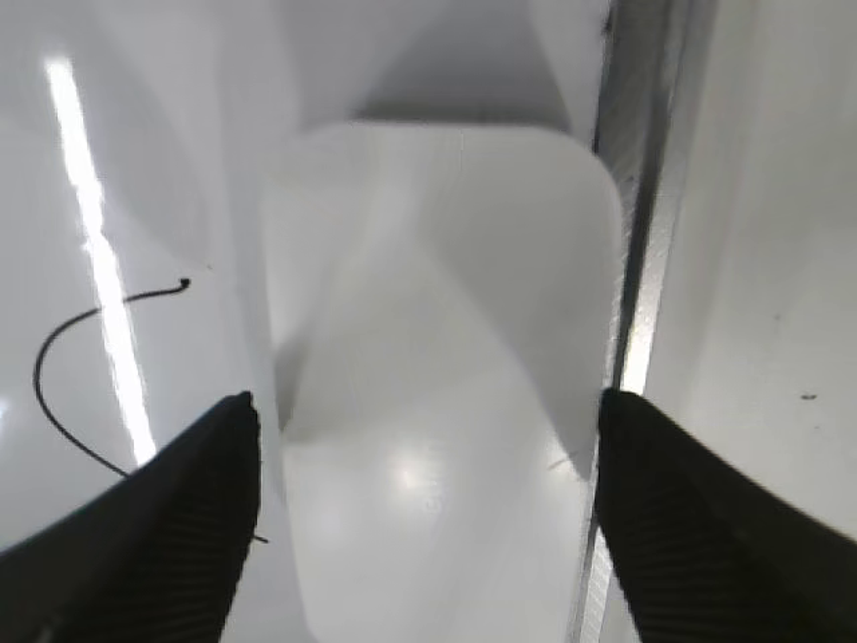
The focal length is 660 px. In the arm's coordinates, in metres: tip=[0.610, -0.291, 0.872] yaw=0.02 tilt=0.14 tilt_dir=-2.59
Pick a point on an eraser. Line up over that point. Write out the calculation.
Eraser: pixel (442, 347)
Where the gripper would land: (430, 403)
Error right in the image ≈ 0.001 m
Error up in the image ≈ 0.013 m
Image right, in the arm's axes = (cos(yaw), sin(yaw)) = (cos(0.02), sin(0.02)) = (1.000, 0.020)
Image up, in the arm's axes = (-sin(yaw), cos(yaw)) = (-0.020, 1.000)
Move = error right * image right + error up * image up = 0.001 * (1.000, 0.020) + 0.013 * (-0.020, 1.000) = (0.001, 0.013) m
Goal = tip + move = (0.610, -0.291) + (0.001, 0.013) = (0.611, -0.278) m
Distance to move = sqrt(0.001^2 + 0.013^2) = 0.013 m
Lined up before the move (within 0.02 m)? 0.013 < 0.02, so yes
